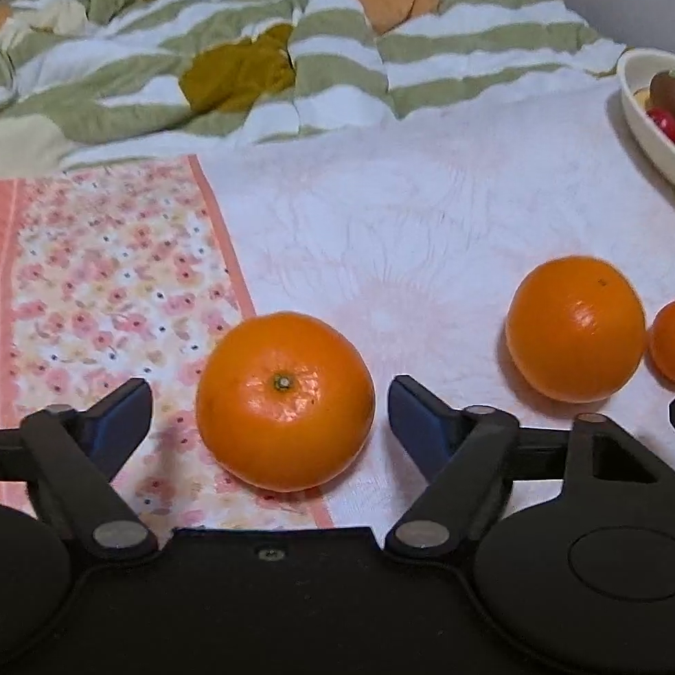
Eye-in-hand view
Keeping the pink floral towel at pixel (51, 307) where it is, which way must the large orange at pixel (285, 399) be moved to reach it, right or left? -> left
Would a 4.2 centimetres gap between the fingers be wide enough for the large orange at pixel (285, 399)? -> no
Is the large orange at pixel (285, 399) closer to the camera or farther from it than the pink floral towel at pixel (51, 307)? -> closer
